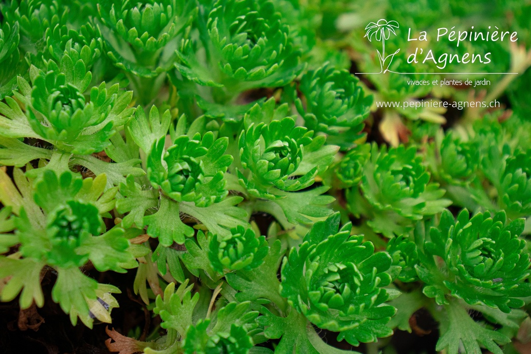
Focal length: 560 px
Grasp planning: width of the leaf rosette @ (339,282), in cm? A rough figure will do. 2 centimetres, roughly.
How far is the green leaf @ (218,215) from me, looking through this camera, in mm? Looks like 120 millimetres.
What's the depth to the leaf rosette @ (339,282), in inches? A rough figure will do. The camera is 4 inches from the leaf rosette @ (339,282).
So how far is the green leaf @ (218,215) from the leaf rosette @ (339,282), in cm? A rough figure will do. About 3 centimetres.
